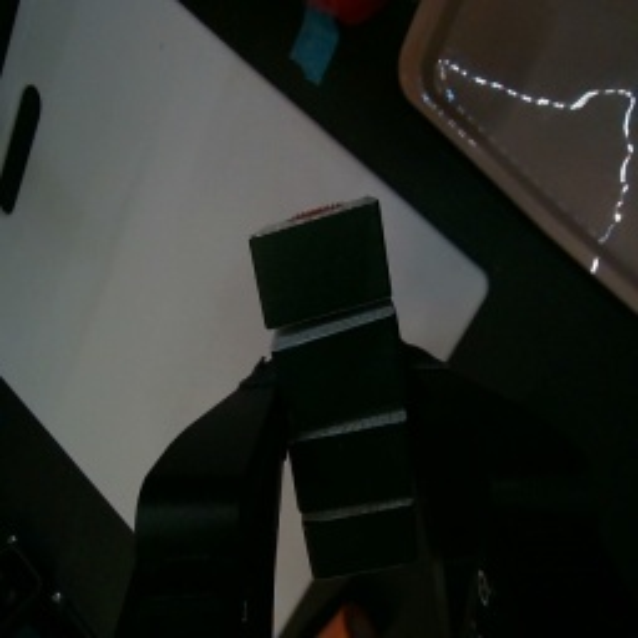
What distance is the sushi roll at (332, 377) from the camera at?
10.3 centimeters
camera to point (512, 365) distance pls
22.1 centimeters
Find the distance between point (315, 230) and the camera.
10.0 centimeters
point (437, 370) or point (88, 454) nearer to camera
Point (437, 370)
